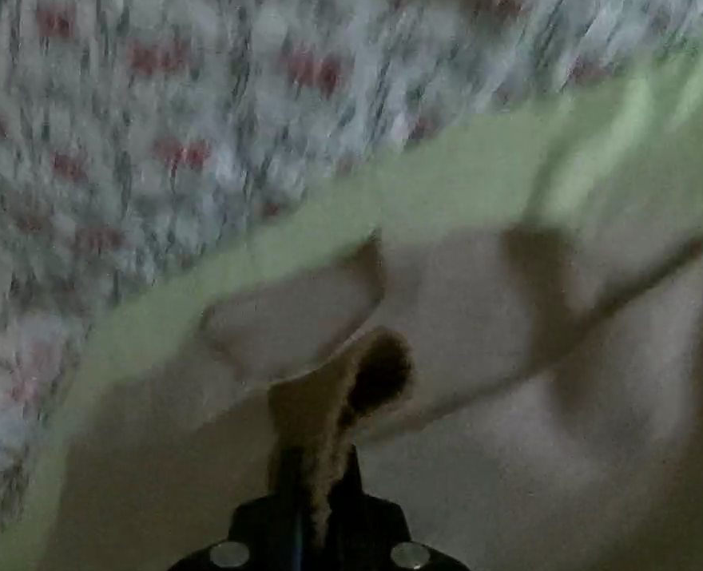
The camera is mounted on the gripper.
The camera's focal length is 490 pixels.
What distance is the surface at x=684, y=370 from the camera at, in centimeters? 17.5cm
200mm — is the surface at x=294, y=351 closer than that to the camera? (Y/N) N
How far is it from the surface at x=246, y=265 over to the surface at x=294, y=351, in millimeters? 121mm
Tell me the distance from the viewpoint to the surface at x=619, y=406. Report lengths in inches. 7.5in
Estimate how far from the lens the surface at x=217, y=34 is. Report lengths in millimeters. 317mm
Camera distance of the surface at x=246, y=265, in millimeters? 410mm
